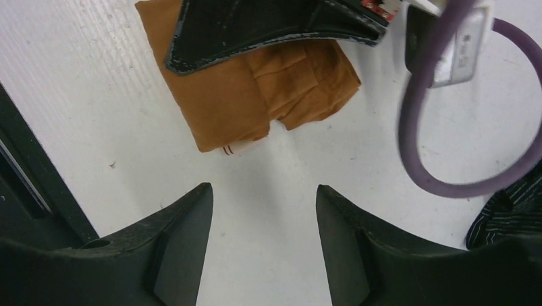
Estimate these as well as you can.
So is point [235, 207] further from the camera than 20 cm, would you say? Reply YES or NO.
YES.
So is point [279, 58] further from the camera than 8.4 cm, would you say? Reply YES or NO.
YES.
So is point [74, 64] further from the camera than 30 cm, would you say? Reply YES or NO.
NO.
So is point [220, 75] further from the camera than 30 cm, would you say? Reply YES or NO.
NO.
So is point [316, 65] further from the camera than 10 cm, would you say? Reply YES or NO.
YES.
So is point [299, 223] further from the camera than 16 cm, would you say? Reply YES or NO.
YES.
